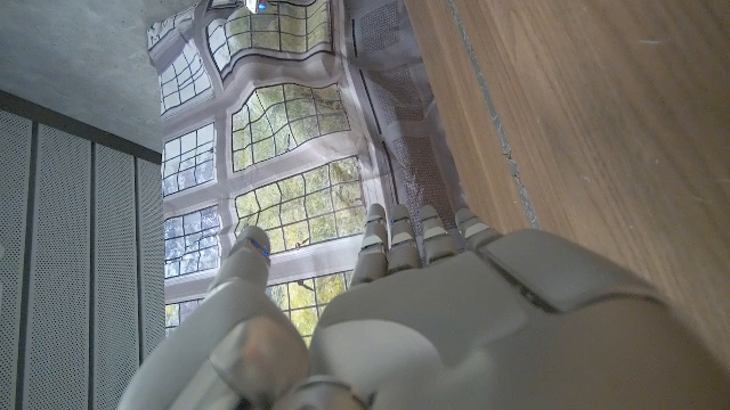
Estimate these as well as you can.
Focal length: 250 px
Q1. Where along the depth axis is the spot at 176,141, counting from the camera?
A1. 77.1cm

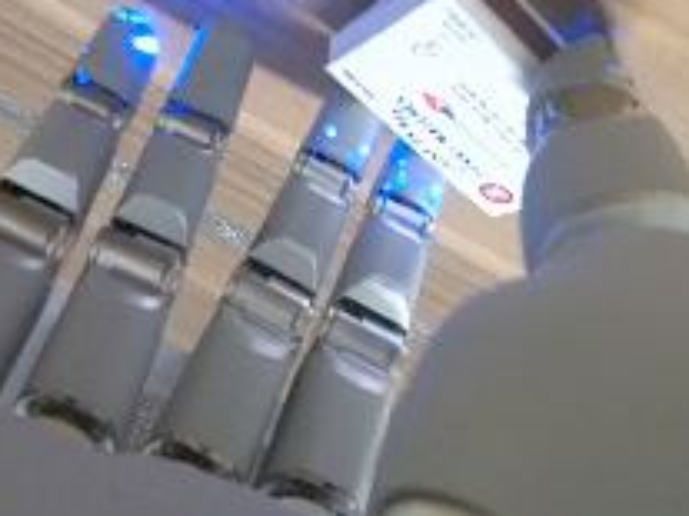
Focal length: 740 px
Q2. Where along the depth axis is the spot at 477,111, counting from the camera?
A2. 14.7cm

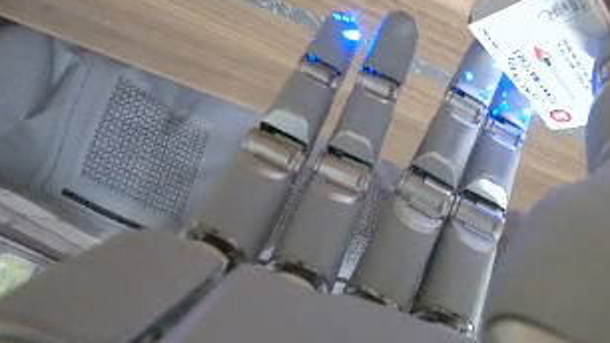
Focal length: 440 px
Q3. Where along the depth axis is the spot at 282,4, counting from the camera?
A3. 29.3cm

